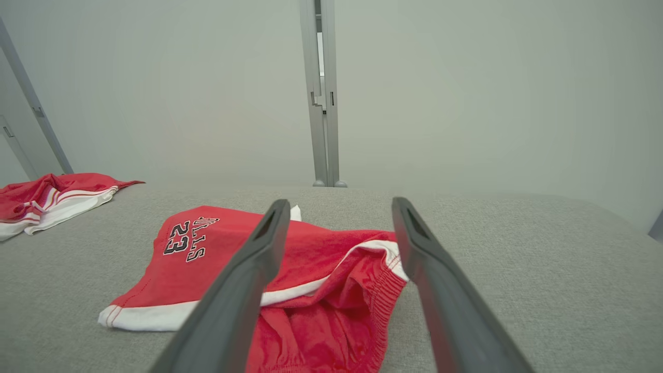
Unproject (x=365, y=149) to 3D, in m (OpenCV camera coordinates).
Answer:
(0.099, -0.100, 0.727)

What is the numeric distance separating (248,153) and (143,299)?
0.598m

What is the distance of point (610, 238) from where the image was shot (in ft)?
1.029

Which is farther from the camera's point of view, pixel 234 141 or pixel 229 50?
pixel 234 141

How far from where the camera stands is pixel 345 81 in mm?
656

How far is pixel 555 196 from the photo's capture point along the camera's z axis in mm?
422

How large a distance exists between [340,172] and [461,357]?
724mm

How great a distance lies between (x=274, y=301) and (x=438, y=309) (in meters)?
0.169

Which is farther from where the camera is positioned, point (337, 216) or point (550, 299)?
point (337, 216)

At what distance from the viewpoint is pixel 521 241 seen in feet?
1.021

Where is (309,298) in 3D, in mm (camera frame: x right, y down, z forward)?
(-17, 90, 202)

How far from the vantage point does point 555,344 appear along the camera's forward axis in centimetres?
19.8

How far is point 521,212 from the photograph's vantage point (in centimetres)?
37.4

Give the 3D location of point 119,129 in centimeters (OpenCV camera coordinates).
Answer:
(-70.4, -18.4, 83.2)

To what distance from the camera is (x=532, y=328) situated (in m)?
0.211

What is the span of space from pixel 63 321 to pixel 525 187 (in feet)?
3.054

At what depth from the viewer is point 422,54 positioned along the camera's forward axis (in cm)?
59.8

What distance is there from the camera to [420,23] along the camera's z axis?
57.1cm

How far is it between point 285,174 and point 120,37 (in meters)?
0.602

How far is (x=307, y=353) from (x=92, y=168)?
115.7cm

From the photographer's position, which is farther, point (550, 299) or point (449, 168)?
point (449, 168)

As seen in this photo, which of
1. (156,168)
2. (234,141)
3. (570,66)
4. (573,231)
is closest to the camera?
(573,231)

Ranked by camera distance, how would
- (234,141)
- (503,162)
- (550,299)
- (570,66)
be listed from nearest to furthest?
1. (550,299)
2. (570,66)
3. (503,162)
4. (234,141)
